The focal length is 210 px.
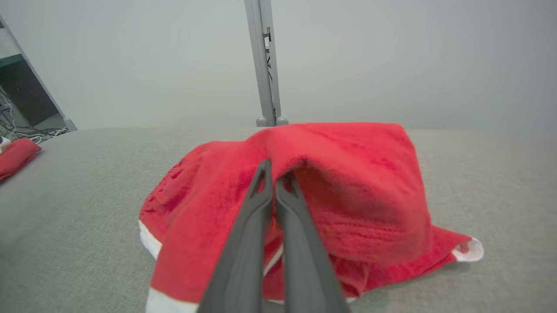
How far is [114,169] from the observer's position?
1.047 ft

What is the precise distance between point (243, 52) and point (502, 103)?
27.12 inches

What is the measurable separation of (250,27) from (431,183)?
0.548 meters

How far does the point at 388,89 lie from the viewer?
0.563 metres

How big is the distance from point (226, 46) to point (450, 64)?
0.575 meters

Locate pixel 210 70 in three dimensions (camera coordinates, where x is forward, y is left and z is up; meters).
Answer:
(0.651, 0.203, 0.258)

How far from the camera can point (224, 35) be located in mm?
583

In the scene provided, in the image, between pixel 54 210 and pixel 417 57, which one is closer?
pixel 54 210

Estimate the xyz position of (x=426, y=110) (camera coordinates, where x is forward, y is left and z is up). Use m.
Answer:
(0.569, -0.405, 0.120)

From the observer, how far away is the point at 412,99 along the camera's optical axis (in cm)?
56.2

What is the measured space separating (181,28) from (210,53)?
10.2 cm

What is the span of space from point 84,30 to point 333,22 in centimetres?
78.7

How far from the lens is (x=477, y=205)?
8.13 inches

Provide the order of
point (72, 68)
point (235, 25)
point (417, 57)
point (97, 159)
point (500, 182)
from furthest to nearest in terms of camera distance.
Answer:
point (72, 68), point (235, 25), point (417, 57), point (97, 159), point (500, 182)

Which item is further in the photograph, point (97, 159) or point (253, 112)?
point (253, 112)

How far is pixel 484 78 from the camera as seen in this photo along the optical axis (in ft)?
1.611

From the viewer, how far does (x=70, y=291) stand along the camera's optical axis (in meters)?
0.176

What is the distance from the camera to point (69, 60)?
0.746 m

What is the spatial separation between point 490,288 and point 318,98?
549mm

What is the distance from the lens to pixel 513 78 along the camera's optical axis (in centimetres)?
47.3

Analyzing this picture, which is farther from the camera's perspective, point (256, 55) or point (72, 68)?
point (72, 68)

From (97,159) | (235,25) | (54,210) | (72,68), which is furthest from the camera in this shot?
(72,68)

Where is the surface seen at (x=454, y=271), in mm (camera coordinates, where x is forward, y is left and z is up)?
(159, -138, -91)
